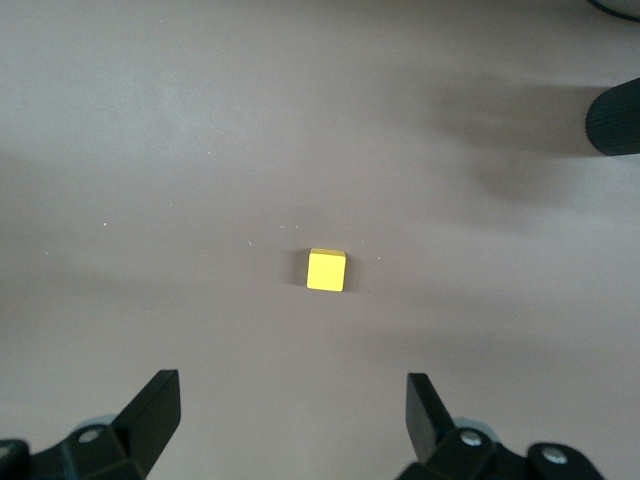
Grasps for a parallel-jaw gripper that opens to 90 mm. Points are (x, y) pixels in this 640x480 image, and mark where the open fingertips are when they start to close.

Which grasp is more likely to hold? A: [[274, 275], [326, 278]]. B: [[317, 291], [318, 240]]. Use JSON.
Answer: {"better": "B", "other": "finger_hits_object"}

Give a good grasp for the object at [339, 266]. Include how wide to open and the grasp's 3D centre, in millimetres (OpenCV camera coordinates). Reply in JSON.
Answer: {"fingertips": [[302, 265], [350, 269]], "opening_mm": 70, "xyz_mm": [5, 37, 565]}

